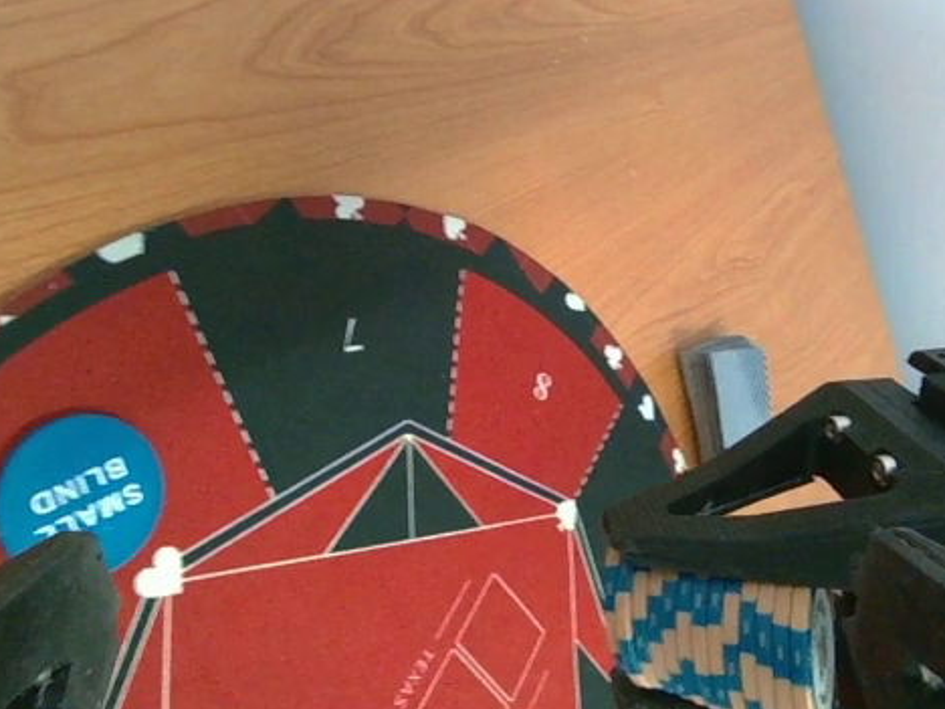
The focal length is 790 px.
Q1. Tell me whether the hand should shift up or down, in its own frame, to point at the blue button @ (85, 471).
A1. The gripper should go down.

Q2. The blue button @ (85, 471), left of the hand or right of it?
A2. I'm going with left.

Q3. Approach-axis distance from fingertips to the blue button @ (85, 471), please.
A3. About 119 millimetres.

